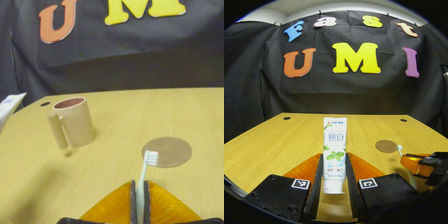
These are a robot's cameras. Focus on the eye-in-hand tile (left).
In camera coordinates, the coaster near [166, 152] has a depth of 0.273 metres.
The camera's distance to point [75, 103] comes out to 0.355 metres.
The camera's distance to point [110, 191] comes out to 0.213 metres.
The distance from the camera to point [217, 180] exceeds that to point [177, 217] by 0.102 metres.
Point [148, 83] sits 0.691 metres from the camera.
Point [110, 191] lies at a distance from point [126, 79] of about 0.599 metres.
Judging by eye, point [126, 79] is 0.724 metres from the camera.
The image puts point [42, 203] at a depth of 0.200 metres.
